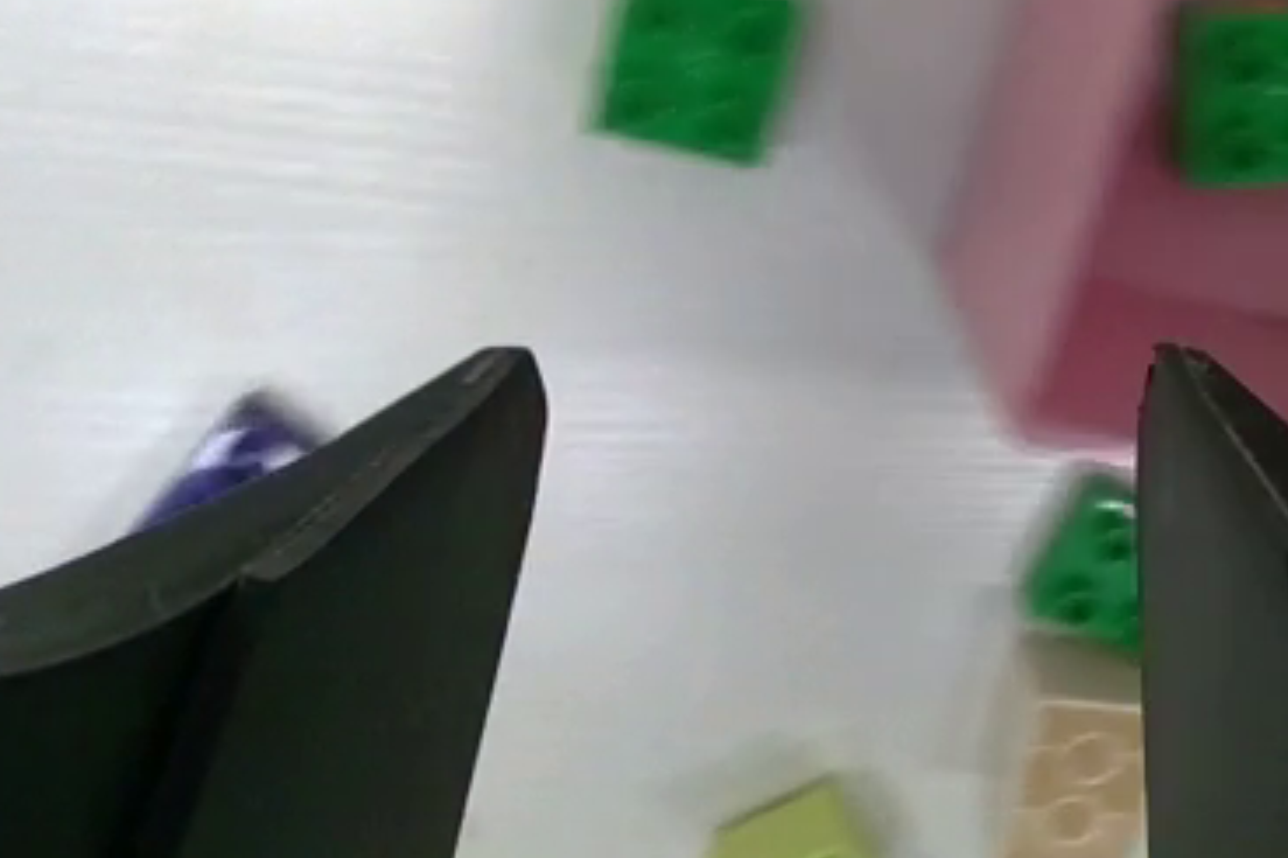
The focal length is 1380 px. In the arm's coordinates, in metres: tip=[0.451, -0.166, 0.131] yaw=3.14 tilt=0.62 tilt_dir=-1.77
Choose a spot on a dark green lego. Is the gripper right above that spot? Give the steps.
Dark green lego: at (1268, 68)
Spot straight below the gripper: (728, 160)
Gap right in the picture ≈ 0.095 m
Gap up in the picture ≈ 0.020 m
Picture right, in the arm's axes = (cos(yaw), sin(yaw)) = (cos(3.14), sin(3.14)) = (-1.000, 0.002)
Picture up, in the arm's axes = (-sin(yaw), cos(yaw)) = (-0.002, -1.000)
Move = gap right × picture right + gap up × picture up = 0.095 × (-1.000, 0.002) + 0.020 × (-0.002, -1.000) = (-0.095, -0.020) m
Target = tip + move = (0.451, -0.166) + (-0.095, -0.020) = (0.356, -0.186) m
Length of the move = √((-0.095)² + (-0.020)²) = 0.097 m
Lined up (within 0.02 m)? 0.097 ≥ 0.02, so no
